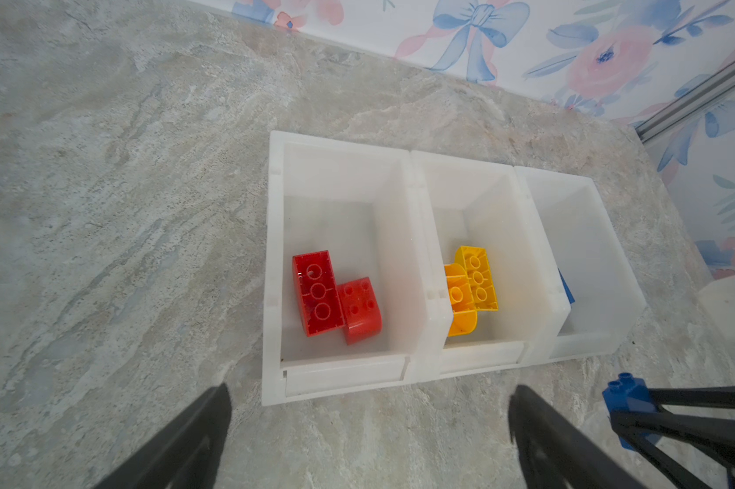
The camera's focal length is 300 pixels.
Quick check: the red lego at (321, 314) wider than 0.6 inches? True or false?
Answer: true
